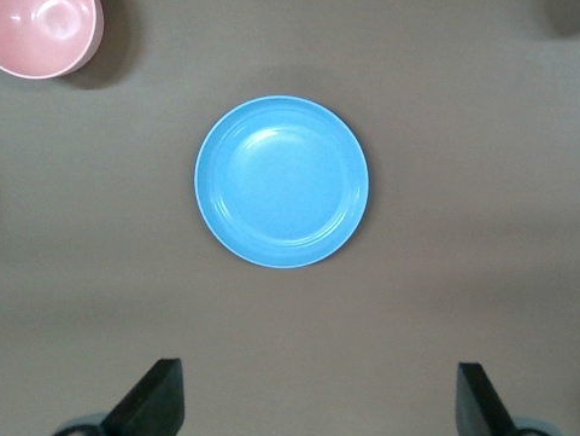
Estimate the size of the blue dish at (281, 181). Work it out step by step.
Actual size ≈ 20.2 cm
Opposite edges: (194, 182), (369, 182)
Apparent size = 369 − 194 = 175 px
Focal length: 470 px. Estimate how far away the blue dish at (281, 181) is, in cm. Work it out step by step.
Depth = focal length × actual size / apparent size = 470 × 20.2 / 175 = 54.3 cm
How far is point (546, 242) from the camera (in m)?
0.570
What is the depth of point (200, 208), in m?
0.536
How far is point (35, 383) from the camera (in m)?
0.592
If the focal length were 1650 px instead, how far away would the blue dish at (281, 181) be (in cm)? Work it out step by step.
Depth = focal length × actual size / apparent size = 1650 × 20.2 / 175 = 190.5 cm
